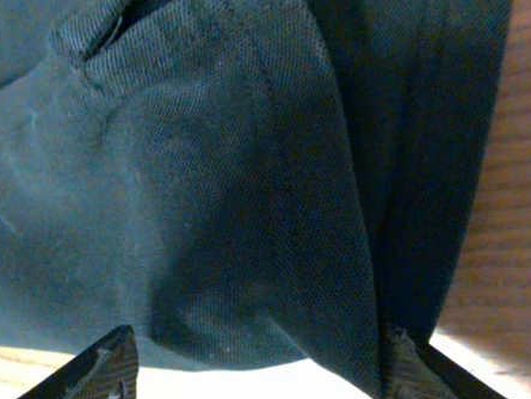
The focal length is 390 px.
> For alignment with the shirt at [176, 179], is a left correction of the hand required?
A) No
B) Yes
B
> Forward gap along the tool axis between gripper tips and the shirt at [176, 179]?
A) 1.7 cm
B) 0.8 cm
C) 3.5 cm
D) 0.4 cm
C
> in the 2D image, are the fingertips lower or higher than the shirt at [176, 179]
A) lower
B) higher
A
